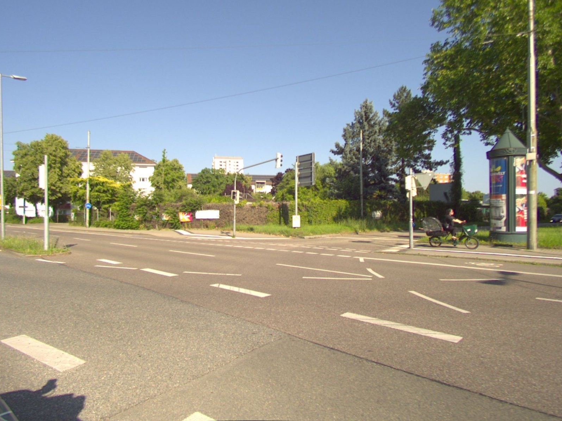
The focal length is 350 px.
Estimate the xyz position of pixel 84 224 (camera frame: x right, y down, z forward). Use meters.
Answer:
(-23.69, 1.66, 40.55)

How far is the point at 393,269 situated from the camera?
9442 mm

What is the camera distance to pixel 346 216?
33963 mm

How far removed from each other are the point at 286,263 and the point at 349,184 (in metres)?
26.6

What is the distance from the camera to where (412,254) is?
43.7ft

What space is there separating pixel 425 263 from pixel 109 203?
40243 millimetres

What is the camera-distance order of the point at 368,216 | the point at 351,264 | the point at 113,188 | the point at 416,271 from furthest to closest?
1. the point at 113,188
2. the point at 368,216
3. the point at 351,264
4. the point at 416,271

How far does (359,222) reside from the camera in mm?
29818

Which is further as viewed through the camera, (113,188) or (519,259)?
(113,188)

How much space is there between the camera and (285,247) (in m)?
16.6

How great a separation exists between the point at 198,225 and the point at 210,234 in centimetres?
335

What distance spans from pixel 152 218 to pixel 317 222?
15.3 meters

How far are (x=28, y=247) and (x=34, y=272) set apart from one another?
4924 mm

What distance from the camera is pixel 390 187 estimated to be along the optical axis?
42.0 meters

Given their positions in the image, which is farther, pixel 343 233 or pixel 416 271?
pixel 343 233

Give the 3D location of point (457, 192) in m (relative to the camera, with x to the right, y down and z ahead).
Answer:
(22.35, -2.26, 46.60)

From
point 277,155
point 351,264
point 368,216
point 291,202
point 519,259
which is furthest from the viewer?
point 368,216

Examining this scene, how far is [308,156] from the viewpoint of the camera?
2670 cm

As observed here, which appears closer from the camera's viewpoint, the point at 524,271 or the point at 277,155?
the point at 524,271

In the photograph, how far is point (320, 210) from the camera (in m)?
32.2

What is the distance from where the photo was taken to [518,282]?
7.78 meters

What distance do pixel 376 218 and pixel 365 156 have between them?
763 cm

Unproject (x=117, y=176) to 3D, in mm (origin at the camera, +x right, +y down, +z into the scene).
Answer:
(-33289, -6680, 69059)
